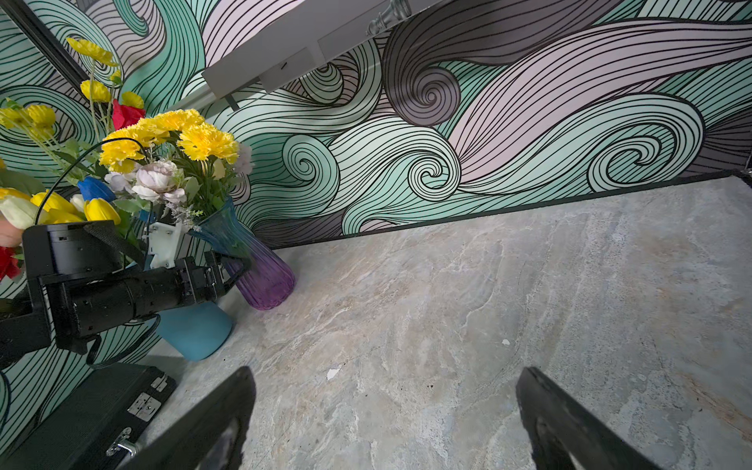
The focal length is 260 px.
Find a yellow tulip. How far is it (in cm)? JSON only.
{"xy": [98, 209], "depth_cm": 38.6}
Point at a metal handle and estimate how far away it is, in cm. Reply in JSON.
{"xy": [380, 23], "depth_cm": 29.5}
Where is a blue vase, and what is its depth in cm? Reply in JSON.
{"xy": [194, 327], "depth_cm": 50.7}
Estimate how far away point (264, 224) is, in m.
0.80
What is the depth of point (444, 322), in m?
0.39
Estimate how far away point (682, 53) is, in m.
0.35
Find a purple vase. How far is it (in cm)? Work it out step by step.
Position in the image: (264, 284)
Edges: (211, 215), (282, 301)
Size in pixels = √((282 − 211)² + (301 − 215)²) = 112 px
True size ≈ 22.2 cm
Distance from the camera = focal length × true size ÷ size in pixels = 260 × 22.2 ÷ 112 = 51.5 cm
